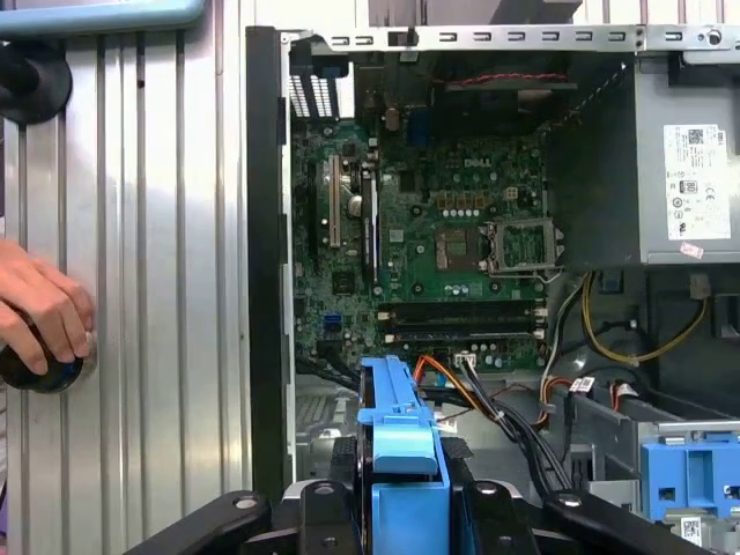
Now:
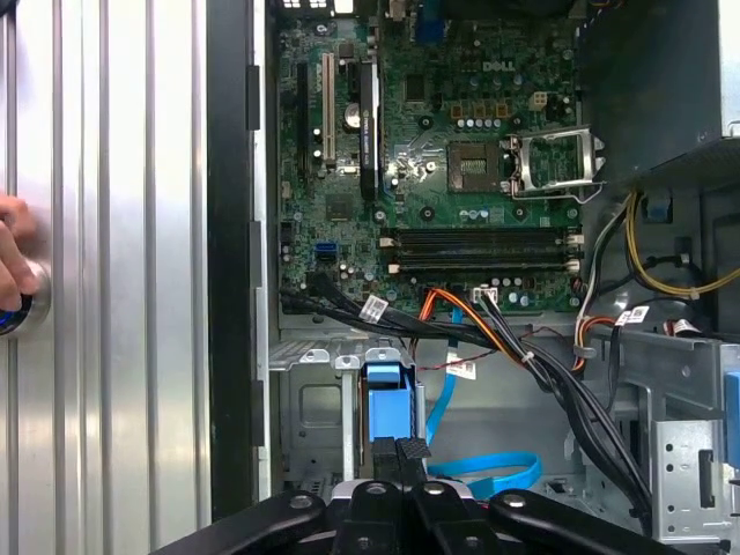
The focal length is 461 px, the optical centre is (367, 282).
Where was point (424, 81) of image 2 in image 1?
[415, 176]
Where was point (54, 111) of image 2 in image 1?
[99, 197]
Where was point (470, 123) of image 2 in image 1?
[453, 212]
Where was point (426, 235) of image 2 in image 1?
[416, 307]
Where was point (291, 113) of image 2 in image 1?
[303, 204]
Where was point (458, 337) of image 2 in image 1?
[442, 399]
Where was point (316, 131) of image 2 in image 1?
[324, 220]
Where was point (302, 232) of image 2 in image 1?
[312, 305]
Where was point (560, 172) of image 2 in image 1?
[529, 253]
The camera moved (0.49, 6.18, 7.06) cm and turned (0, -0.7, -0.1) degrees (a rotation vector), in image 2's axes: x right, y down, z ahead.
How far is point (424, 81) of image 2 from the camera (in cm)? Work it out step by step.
Match in image 1: (415, 176)
Lens distortion: small
Without the rotation = (415, 176) rotated by (0, 0.7, 0.1) degrees = (421, 176)
Parallax in y = 176 - 81 = 95 px
Pixels from centre = 176 - 282 = -106 px
Depth = (focal length * move down - pixels from centre * move ahead) / parallax = (461 * 6.18 - (-106) * 7.06) / 95 = (2848.98 - (-748.36)) / 95 = 3597.34 / 95 = 37.9 cm
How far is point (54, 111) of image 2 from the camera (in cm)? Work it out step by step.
Match in image 1: (99, 197)
Lens distortion: small
Without the rotation = (99, 197) rotated by (0, 0.7, 0.1) degrees = (107, 197)
Parallax in y = 197 - 111 = 86 px
Pixels from centre = 197 - 282 = -85 px
Depth = (focal length * move down - pixels from centre * move ahead) / parallax = (461 * 6.18 - (-85) * 7.06) / 86 = (2848.98 - (-600.1)) / 86 = 3449.08 / 86 = 40.1 cm
